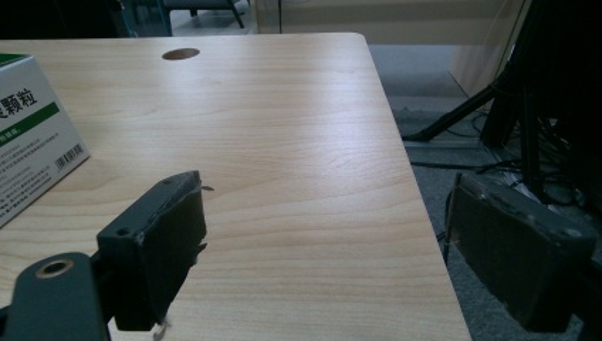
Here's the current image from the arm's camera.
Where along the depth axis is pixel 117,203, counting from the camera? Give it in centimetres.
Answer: Approximately 19 cm.
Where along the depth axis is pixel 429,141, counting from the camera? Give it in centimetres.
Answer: Approximately 135 cm.
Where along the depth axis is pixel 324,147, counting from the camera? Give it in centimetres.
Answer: Approximately 23 cm.
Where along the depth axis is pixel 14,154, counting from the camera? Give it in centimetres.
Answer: Approximately 18 cm.
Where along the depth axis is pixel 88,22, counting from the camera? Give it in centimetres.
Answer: Approximately 131 cm.
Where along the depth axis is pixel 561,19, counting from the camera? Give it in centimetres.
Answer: Approximately 87 cm.
